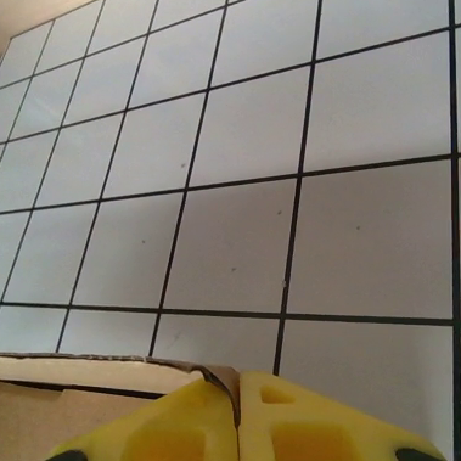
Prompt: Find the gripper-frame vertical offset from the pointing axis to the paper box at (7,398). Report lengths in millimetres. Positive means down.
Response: 57

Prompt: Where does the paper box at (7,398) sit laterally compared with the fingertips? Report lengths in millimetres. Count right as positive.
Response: -80

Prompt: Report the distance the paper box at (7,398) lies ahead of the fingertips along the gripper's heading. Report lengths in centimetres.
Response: 5.5

